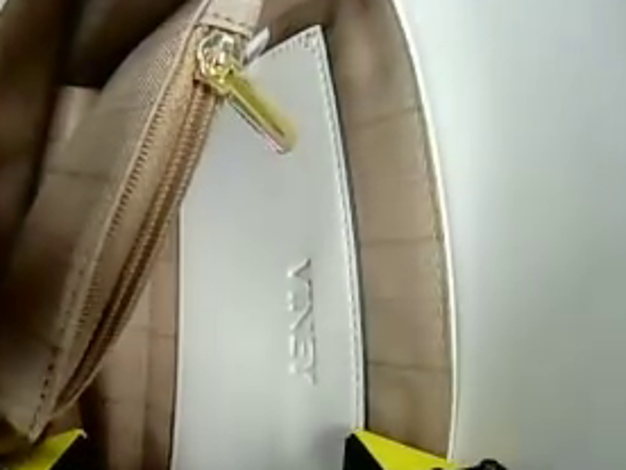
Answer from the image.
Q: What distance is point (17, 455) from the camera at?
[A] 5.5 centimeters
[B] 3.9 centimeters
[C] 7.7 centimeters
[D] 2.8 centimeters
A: [C]
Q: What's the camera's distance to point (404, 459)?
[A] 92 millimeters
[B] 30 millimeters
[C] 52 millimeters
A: [A]
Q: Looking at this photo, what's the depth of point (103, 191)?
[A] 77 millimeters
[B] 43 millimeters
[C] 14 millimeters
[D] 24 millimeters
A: [A]
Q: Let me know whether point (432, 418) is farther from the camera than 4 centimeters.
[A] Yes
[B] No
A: [A]
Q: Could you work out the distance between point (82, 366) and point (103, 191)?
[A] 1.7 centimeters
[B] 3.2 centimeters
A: [B]
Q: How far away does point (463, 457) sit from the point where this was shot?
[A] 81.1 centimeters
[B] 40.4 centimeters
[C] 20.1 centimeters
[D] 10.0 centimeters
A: [D]
